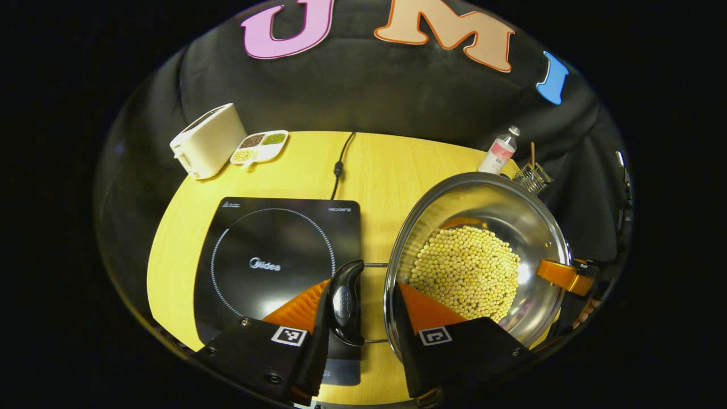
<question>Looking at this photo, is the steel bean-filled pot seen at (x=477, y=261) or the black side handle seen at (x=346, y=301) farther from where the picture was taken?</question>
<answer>steel bean-filled pot</answer>
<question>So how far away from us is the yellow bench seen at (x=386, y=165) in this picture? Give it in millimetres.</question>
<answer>414</answer>
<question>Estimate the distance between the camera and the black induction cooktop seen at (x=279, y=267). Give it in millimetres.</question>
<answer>197</answer>
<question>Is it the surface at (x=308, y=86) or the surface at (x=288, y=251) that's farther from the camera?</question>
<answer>surface at (x=308, y=86)</answer>
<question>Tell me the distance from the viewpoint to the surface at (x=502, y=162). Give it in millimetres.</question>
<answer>333</answer>
